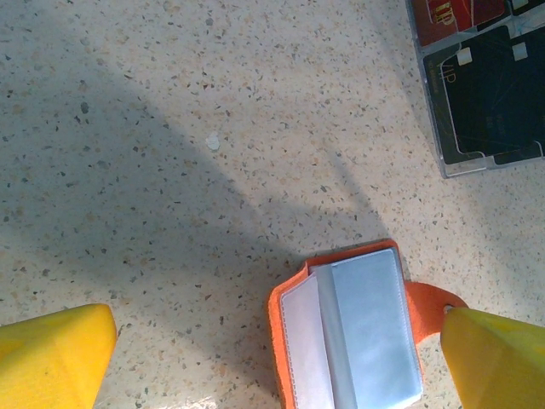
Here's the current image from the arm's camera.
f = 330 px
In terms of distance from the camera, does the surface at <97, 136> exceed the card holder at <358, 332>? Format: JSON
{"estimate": false}
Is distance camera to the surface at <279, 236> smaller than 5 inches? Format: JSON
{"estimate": false}
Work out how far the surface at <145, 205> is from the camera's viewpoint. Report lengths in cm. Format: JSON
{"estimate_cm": 16.4}
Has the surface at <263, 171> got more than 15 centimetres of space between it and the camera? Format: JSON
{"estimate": true}
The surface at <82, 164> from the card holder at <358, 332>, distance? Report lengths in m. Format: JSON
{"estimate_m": 0.171}
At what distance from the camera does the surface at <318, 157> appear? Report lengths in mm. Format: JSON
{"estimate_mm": 208}
